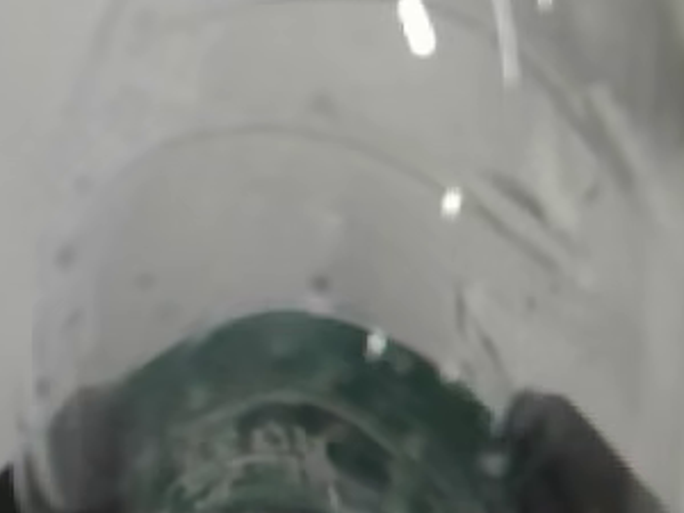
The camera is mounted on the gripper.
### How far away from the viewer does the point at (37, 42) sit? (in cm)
That's 36.2 cm.

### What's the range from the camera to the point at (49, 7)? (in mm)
Looks like 368 mm.

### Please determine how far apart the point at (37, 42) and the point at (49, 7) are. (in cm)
It's about 1.4 cm.

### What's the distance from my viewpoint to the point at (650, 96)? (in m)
Roughly 0.287 m from the viewpoint.

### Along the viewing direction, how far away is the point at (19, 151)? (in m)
0.344 m or so.

